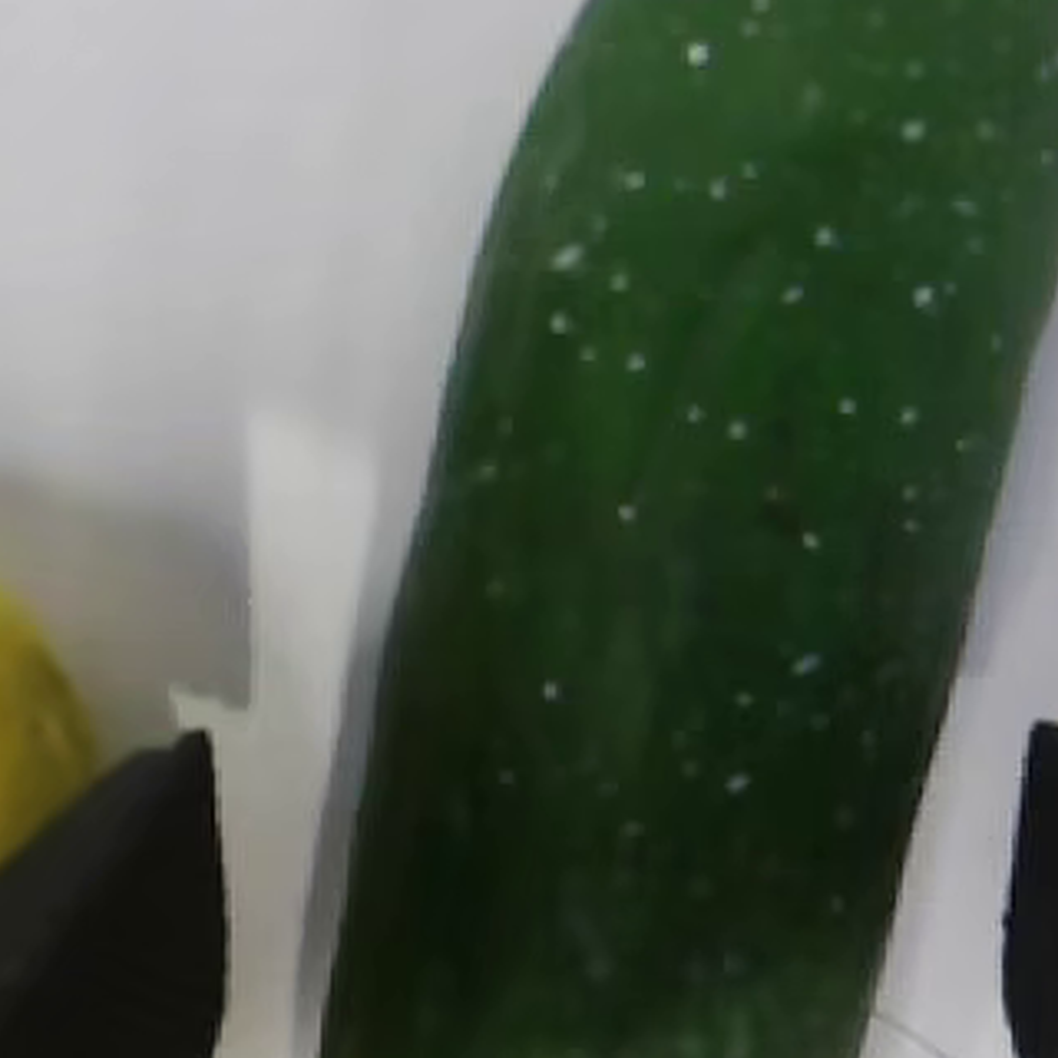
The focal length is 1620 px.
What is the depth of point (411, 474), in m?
0.14
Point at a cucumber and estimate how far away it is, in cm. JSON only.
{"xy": [768, 276], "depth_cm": 10.8}
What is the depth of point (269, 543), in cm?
14.5
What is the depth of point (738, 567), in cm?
10.8
